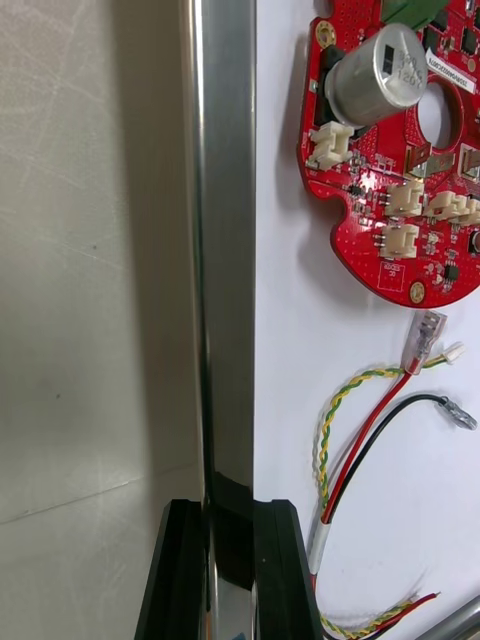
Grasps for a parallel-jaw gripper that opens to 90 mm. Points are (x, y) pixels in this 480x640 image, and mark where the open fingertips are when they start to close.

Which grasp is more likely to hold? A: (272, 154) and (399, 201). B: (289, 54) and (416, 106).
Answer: B

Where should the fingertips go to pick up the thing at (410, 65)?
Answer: [[285, 81], [410, 140]]

